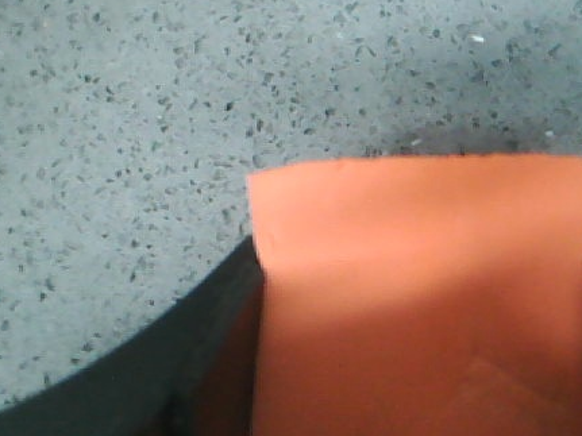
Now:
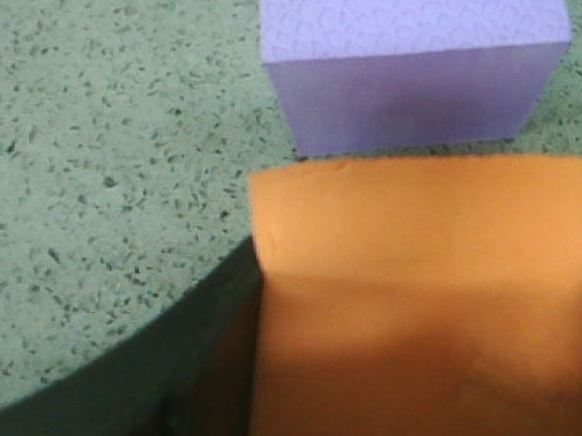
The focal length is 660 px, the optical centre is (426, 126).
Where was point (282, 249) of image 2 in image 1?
moved
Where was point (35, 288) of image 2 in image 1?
out of view
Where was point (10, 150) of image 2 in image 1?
out of view
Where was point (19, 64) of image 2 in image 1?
out of view
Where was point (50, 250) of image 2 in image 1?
out of view
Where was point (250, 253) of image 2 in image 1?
on the gripper
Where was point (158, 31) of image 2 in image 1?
out of view
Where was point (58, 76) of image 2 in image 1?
out of view
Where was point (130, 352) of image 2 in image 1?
on the gripper
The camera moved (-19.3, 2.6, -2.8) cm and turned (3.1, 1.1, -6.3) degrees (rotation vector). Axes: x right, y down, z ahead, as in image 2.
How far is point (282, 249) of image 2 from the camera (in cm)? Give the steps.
Match in image 1: it moved, so can't triangulate
Depth by eye ≈ 10.3 cm
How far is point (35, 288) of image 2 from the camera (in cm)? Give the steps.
Match in image 1: out of view, so can't triangulate
Depth by eye ≈ 16.4 cm
